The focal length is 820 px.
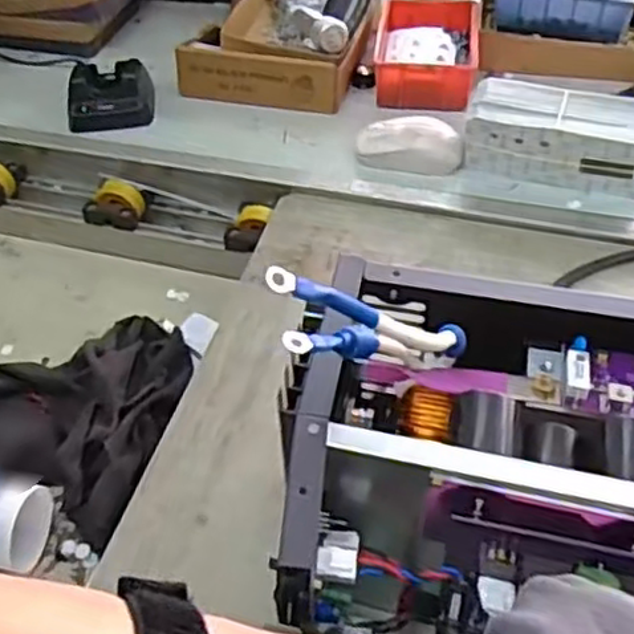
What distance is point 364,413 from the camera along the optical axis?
52.7 centimetres

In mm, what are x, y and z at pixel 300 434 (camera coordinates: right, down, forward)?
(-8, 52, 383)

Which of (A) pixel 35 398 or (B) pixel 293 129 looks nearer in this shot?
(A) pixel 35 398

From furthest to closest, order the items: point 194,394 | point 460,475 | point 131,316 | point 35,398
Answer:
1. point 131,316
2. point 35,398
3. point 194,394
4. point 460,475

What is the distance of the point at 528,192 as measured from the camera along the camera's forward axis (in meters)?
0.707

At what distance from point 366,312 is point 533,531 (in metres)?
0.122

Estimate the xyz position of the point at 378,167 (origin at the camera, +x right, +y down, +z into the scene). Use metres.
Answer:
(0.055, -0.134, 0.732)

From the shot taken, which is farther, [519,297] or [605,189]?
[605,189]

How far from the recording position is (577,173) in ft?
2.287

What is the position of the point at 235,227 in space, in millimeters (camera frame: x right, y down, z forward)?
(-73, -80, 724)

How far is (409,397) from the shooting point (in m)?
0.463

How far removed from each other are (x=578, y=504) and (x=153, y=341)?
412 mm

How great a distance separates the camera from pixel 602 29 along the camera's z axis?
0.826 meters

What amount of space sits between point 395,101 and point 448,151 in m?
0.103

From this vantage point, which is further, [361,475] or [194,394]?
[194,394]

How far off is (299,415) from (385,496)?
10.4 centimetres

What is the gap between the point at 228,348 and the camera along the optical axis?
2.029 ft

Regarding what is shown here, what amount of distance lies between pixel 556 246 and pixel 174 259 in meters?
0.332

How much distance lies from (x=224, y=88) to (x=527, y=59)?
313 mm

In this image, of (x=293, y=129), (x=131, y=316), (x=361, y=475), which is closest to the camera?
(x=361, y=475)

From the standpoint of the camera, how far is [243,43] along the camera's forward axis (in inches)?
32.54

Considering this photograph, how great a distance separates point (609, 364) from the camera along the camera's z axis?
0.437 m

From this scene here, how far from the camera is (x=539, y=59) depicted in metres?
0.835
